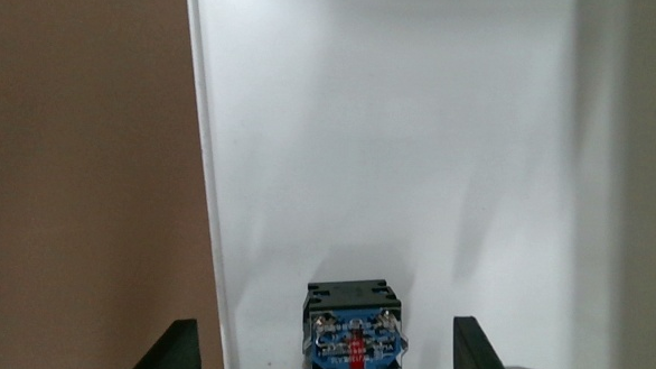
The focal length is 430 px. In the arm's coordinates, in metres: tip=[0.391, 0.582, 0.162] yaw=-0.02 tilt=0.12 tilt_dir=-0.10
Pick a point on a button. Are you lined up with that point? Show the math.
Button: pixel (352, 346)
Where the gripper would land: (325, 325)
Offset right in the picture: about 0.009 m
Offset up in the picture: about -0.003 m
Picture right, in the arm's axes = (cos(yaw), sin(yaw)) = (cos(-0.02), sin(-0.02)) = (1.000, -0.020)
Picture up, in the arm's axes = (-sin(yaw), cos(yaw)) = (0.020, 1.000)
Move = offset right * picture right + offset up * picture up = 0.009 * (1.000, -0.020) + (-0.003) * (0.020, 1.000) = (0.009, -0.003) m
New position = tip + move = (0.391, 0.582) + (0.009, -0.003) = (0.400, 0.579) m
Length of the move = sqrt(0.009^2 + (-0.003)^2) = 0.009 m
Lined up (within 0.02 m)? 0.009 < 0.02, so yes
